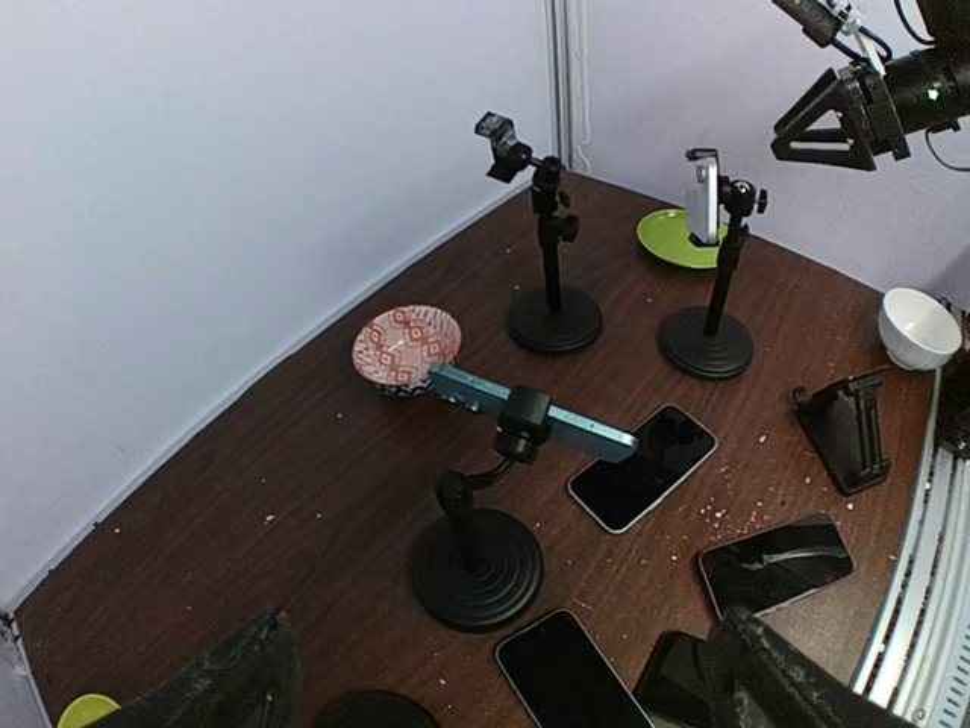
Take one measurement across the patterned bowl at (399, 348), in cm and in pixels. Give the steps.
True size ≈ 10.9 cm
Opposite edges: (375, 385), (437, 308)
Size in pixels = √((437 - 375)² + (385 - 308)²) = 99 px
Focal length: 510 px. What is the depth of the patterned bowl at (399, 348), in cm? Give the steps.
Distance = focal length · true size / size in pixels = 510 · 10.9 / 99 = 56.2 cm
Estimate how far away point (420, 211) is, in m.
0.727
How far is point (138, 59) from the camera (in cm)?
34.0
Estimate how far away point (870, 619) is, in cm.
33.4
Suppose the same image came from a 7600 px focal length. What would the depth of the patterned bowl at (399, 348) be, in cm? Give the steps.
Distance = focal length · true size / size in pixels = 7600 · 10.9 / 99 = 836.8 cm
